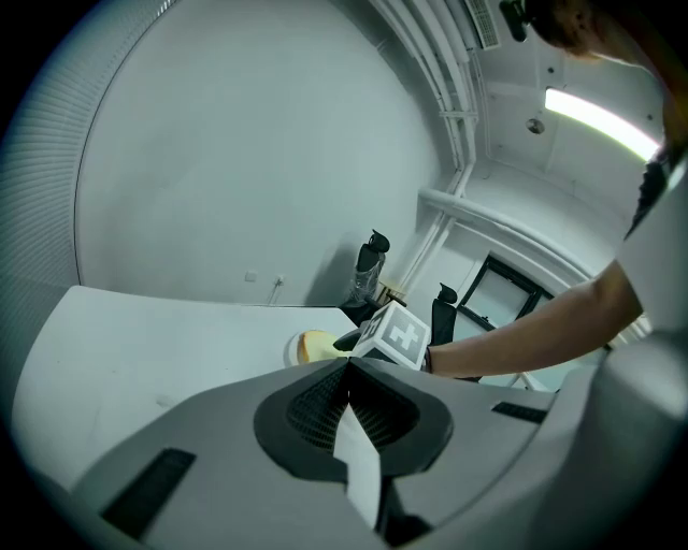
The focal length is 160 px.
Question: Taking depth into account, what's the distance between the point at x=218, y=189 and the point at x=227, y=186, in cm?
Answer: 5.6 centimetres.

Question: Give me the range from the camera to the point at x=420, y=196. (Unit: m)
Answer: 2.065 metres.

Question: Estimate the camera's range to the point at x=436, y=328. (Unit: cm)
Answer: 136.1 centimetres.

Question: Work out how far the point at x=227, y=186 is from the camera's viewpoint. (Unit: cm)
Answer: 78.6 centimetres.

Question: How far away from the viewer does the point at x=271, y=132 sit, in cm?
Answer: 77.2 centimetres.

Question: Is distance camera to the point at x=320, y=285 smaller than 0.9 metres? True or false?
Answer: False.

